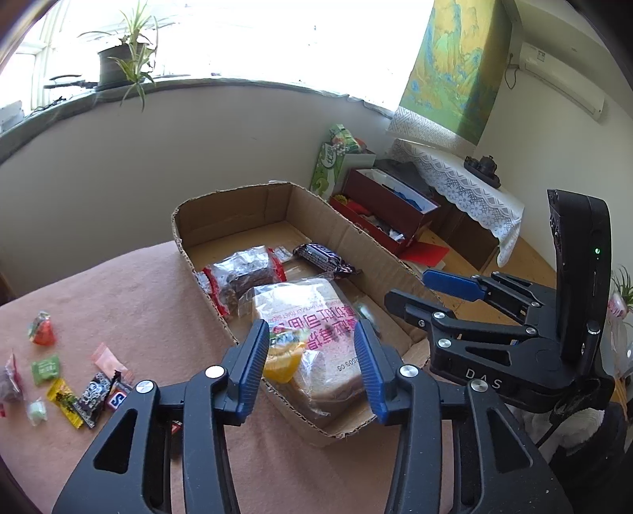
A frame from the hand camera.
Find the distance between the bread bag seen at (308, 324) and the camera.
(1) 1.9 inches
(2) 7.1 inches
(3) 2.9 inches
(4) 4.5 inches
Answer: (2) 7.1 inches
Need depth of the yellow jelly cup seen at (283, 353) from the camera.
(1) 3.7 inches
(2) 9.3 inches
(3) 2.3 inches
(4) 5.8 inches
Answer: (4) 5.8 inches
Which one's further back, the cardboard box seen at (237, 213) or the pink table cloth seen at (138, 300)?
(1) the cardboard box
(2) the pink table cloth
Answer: (1) the cardboard box
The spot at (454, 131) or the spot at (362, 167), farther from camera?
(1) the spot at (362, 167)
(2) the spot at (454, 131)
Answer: (2) the spot at (454, 131)
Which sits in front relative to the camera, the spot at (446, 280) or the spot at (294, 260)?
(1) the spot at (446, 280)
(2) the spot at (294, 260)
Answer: (1) the spot at (446, 280)
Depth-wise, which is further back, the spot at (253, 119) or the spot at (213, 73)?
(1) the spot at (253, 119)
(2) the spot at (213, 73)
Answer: (1) the spot at (253, 119)
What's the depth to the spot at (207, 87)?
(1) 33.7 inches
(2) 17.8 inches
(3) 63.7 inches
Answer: (2) 17.8 inches
